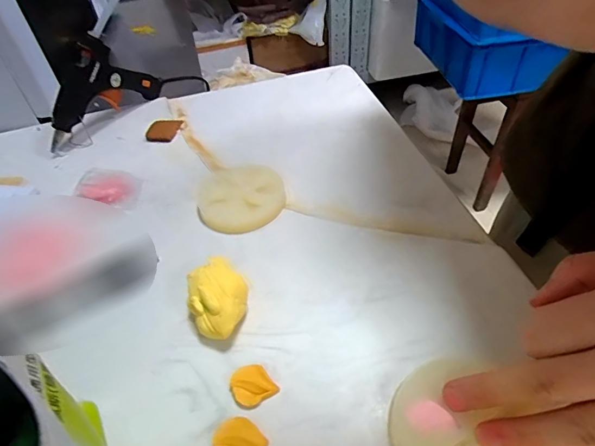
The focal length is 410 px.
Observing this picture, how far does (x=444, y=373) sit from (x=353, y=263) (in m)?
0.104

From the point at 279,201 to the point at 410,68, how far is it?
5.328 feet

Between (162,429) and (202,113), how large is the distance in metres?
0.355

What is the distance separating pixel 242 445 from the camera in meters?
0.235

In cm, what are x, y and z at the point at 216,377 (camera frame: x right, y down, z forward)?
(-5.3, 10.1, 26.6)

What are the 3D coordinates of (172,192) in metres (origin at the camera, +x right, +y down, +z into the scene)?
(-0.117, -0.028, 0.385)

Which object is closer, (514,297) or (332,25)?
(514,297)

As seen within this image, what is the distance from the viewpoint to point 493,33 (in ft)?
3.250

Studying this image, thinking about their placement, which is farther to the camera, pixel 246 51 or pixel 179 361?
pixel 246 51

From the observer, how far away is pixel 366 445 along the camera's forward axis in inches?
9.07

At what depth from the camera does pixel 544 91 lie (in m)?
0.506

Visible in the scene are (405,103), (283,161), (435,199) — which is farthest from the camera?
(405,103)

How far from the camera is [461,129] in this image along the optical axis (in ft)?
4.830

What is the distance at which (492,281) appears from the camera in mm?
294

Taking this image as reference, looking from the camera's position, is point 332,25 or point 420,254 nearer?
point 420,254

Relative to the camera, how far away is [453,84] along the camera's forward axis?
1149 millimetres

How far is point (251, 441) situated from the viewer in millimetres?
235

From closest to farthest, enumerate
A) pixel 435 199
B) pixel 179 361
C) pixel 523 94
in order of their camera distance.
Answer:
pixel 179 361 < pixel 435 199 < pixel 523 94

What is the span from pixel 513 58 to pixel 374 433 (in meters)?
1.097

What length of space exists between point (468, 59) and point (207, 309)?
40.37 inches

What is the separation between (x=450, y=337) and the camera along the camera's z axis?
27.0 centimetres

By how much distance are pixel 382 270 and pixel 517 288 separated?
9.3cm

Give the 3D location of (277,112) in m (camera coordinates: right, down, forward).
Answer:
(-0.023, -0.132, 0.486)
